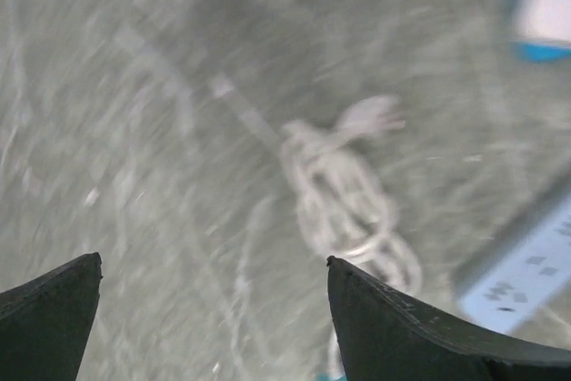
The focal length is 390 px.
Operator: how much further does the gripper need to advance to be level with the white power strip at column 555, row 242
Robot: Roughly 9.3 cm.
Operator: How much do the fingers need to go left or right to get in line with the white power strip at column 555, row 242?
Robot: My estimate is 25.3 cm to the right.
